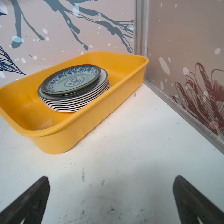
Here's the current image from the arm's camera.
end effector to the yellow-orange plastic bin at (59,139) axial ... 9.1 centimetres
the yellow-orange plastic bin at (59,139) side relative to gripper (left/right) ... left
